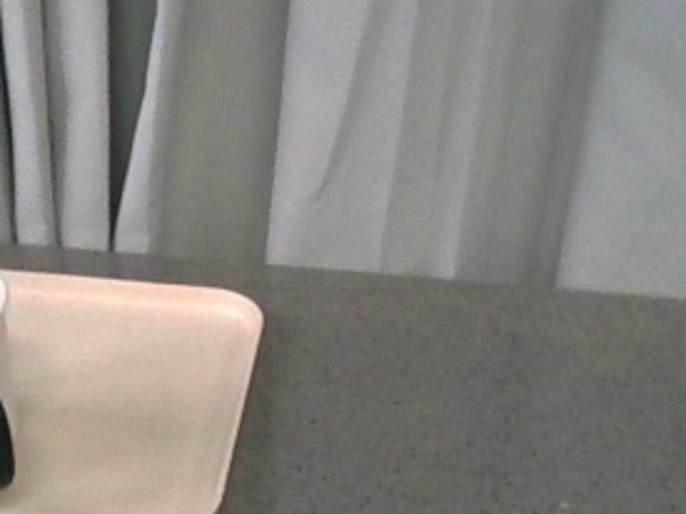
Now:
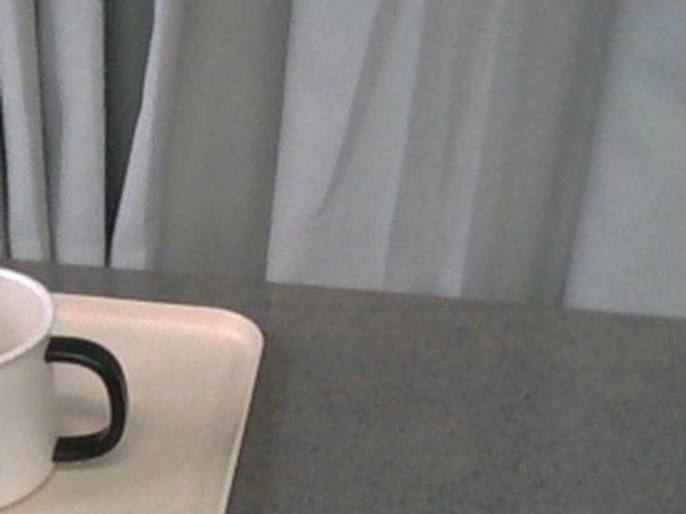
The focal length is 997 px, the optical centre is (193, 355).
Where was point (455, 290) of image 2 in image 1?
[449, 272]
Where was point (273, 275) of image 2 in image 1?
[272, 258]
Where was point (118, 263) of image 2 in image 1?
[122, 246]
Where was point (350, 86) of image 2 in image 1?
[346, 72]
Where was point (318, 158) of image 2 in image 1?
[315, 143]
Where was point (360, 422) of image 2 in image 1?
[357, 397]
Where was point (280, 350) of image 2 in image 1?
[279, 329]
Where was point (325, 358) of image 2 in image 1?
[323, 337]
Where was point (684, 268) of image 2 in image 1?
[671, 249]
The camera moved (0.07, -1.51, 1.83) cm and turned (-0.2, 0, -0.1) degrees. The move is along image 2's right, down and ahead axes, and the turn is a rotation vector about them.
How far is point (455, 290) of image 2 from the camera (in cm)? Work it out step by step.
In image 1: (449, 272)
Lens distortion: small
Corrected for the turn = (449, 272) rotated by (0.2, 0, 0.1) degrees = (449, 269)
Parallax in y = 269 - 290 = -21 px
Pixels from centre = 269 - 355 = -86 px
Depth = (focal length × move down - pixels from centre × move ahead) / parallax = (997 × (-1.51) - (-86) × 1.83) / (-21) = (-1505.47 - (-157.38)) / (-21) = -1348.09 / (-21) = 64.2 cm
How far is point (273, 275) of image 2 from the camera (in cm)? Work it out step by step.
In image 1: (272, 258)
Lens distortion: small
Corrected for the turn = (272, 258) rotated by (0.2, 0, 0.1) degrees = (272, 255)
Parallax in y = 255 - 275 = -20 px
Pixels from centre = 255 - 355 = -100 px
Depth = (focal length × move down - pixels from centre × move ahead) / parallax = (997 × (-1.51) - (-100) × 1.83) / (-20) = (-1505.47 - (-183)) / (-20) = -1322.47 / (-20) = 66.1 cm
